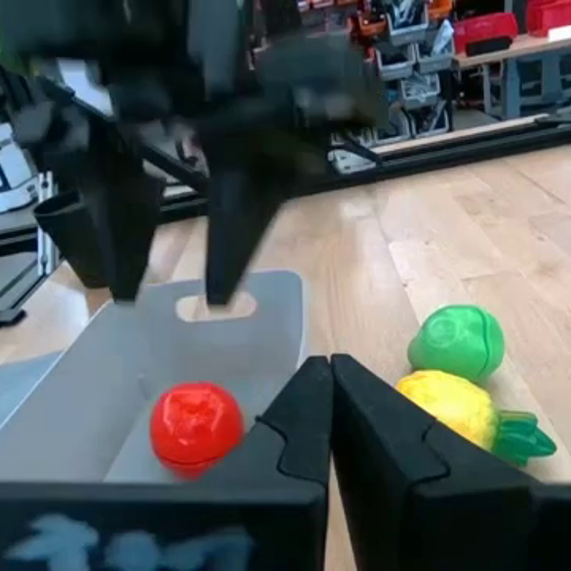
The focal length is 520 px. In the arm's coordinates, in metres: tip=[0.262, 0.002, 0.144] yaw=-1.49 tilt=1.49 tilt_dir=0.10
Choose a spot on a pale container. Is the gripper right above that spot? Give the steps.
Pale container: at (54, 416)
Where the gripper would land: below the picture
Offset right in the picture ~ -0.161 m
Offset up in the picture ~ 0.141 m
Picture right, in the arm's axes = (cos(yaw), sin(yaw)) = (cos(-1.49), sin(-1.49)) = (0.081, -0.997)
Picture up, in the arm's axes = (-sin(yaw), cos(yaw)) = (0.997, 0.081)
Move = offset right * picture right + offset up * picture up = -0.161 * (0.081, -0.997) + 0.141 * (0.997, 0.081) = (0.128, 0.172) m
New position = tip + move = (0.262, 0.002) + (0.128, 0.172) = (0.390, 0.174) m
Distance to move = sqrt(0.128**2 + 0.172**2) = 0.214 m
Lined up (within 0.02 m)? 0.214 >= 0.02, so no
